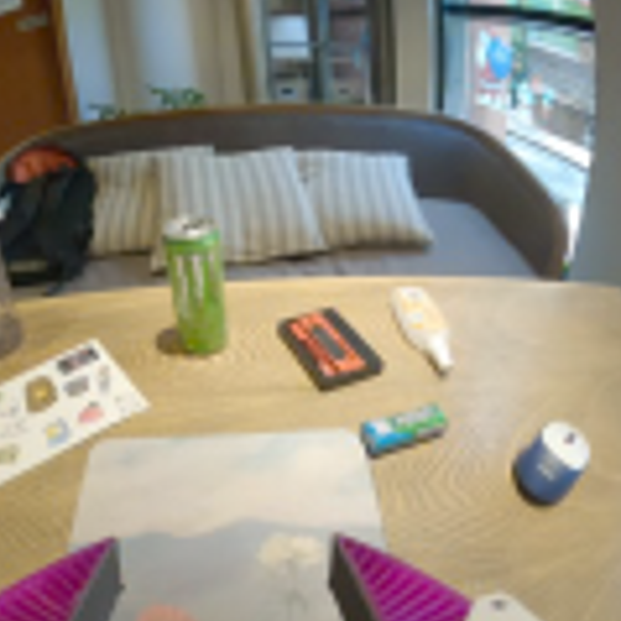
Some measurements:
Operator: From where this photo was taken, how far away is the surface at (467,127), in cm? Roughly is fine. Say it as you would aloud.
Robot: one hundred forty-seven centimetres
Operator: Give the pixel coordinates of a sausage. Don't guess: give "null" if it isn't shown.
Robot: null
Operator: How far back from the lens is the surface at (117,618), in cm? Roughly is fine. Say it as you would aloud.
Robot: twenty-six centimetres
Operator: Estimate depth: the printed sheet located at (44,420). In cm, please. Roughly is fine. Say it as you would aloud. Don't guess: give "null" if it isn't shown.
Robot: forty-two centimetres
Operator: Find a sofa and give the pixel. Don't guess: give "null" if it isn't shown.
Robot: (294,138)
